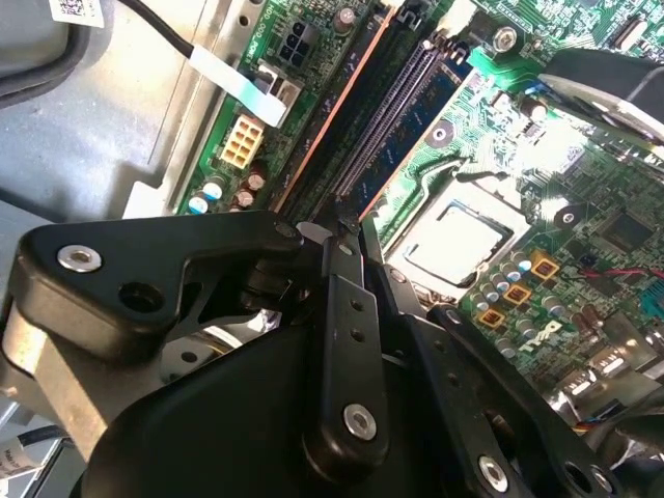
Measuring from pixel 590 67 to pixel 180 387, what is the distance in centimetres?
12.4

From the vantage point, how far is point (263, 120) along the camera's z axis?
0.141 meters

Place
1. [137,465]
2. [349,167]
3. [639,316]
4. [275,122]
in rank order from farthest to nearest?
[639,316], [349,167], [275,122], [137,465]

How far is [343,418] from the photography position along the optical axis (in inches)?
2.46

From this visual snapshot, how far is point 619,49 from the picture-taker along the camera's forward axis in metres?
0.147

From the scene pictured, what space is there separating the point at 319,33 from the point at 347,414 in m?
0.123

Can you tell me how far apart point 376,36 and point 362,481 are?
11.2cm

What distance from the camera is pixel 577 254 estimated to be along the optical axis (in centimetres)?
19.7

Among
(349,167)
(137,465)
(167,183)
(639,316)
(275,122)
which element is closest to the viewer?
(137,465)

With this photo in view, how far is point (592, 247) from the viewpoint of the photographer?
0.195m

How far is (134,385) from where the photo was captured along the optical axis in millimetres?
66

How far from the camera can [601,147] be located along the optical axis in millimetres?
169

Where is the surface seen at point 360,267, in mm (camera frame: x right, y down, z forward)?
(8, 5, 117)

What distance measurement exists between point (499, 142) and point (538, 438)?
121 mm

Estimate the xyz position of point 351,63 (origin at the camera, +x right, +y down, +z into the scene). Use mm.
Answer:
(7, -61, 135)

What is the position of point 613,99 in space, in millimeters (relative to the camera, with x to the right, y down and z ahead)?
(68, -36, 98)

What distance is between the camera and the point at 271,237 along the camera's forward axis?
107mm

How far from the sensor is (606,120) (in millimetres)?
117

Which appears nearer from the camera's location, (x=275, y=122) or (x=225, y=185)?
(x=275, y=122)

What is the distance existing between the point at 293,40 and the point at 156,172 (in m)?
0.094

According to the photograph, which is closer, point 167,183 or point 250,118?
point 250,118

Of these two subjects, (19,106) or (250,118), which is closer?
(250,118)

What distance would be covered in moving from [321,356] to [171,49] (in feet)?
0.487
